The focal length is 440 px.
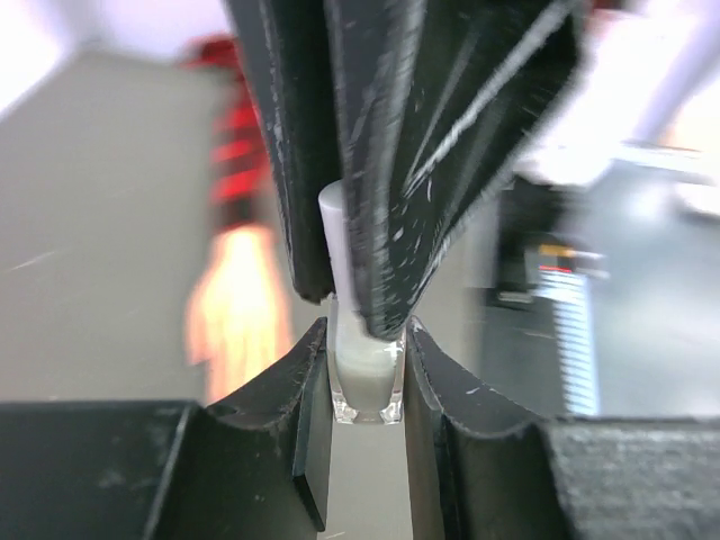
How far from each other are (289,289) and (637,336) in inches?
16.69

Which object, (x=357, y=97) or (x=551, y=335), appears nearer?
(x=357, y=97)

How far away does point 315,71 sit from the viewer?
0.073 metres

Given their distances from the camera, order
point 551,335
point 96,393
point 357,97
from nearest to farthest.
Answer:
point 357,97, point 96,393, point 551,335

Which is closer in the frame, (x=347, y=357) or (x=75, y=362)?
(x=347, y=357)

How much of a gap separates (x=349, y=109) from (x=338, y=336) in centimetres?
6.1

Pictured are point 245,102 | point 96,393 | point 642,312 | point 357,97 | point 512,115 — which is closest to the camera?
point 357,97

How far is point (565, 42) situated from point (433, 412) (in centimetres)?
7.7

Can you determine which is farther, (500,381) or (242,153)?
(242,153)

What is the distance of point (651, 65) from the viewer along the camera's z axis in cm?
65.7

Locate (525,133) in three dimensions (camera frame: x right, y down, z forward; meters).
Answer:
(0.035, -0.030, 0.096)

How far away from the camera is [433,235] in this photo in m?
0.098

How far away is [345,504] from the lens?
0.388 metres

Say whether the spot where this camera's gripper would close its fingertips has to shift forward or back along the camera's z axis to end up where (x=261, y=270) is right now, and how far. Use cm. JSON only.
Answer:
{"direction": "forward", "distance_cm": 34.3}

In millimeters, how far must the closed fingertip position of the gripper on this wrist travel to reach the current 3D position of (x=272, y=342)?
329

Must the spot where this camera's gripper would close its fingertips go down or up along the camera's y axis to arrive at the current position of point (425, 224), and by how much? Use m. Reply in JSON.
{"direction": "up", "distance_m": 0.029}

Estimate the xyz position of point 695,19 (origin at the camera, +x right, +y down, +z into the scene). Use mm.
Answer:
(456, -347, 603)

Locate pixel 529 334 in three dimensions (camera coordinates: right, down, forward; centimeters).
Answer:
(19.0, 7.4, 50.9)

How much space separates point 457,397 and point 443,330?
0.432 metres

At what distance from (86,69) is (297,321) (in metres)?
0.599

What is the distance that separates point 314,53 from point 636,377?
0.554m

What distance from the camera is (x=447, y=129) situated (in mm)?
85

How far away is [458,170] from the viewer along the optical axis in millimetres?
95

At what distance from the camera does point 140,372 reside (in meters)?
0.436

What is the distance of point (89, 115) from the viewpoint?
2.150 ft

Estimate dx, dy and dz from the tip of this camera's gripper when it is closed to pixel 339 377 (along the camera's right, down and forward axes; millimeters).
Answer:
(-8, 8, -36)

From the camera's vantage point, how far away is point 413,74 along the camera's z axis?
0.241ft
